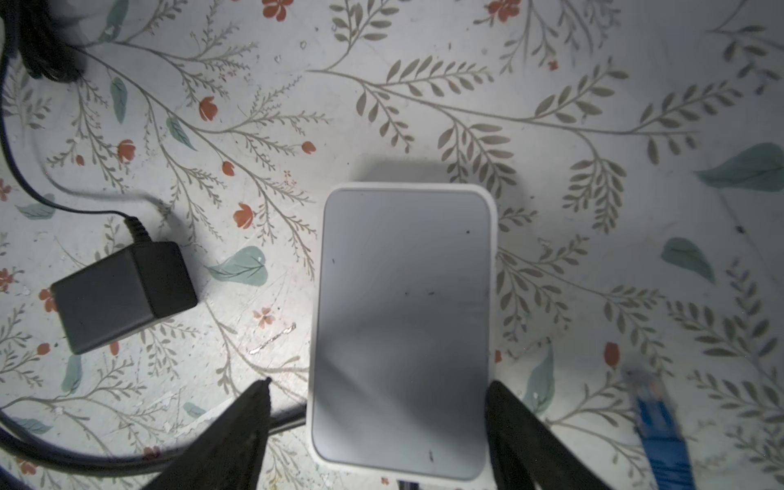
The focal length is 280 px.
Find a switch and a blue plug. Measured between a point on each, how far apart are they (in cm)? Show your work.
Switch: at (403, 331), depth ≈ 10.2 cm
Blue plug: at (644, 386), depth ≈ 11.7 cm
Offset in the image plane ≈ 10.8 cm
Depth offset = 11.7 - 10.2 = 1.5 cm
Straight-line distance = sqrt(offset in the image plane^2 + depth offset^2) = sqrt(10.8^2 + 1.5^2) = 10.9 cm
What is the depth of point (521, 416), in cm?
6.9
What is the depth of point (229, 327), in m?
0.14
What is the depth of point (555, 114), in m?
0.12
